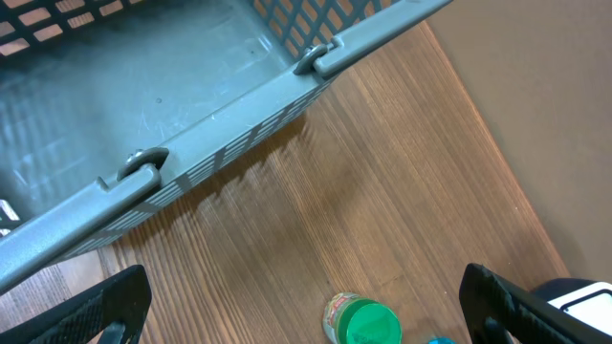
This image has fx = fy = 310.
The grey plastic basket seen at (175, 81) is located 0.369 m from the end effector's fingertips.
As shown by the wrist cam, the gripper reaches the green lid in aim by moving down.
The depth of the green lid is 0.334 m.
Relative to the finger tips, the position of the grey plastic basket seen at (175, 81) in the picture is higher.
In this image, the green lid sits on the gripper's right.
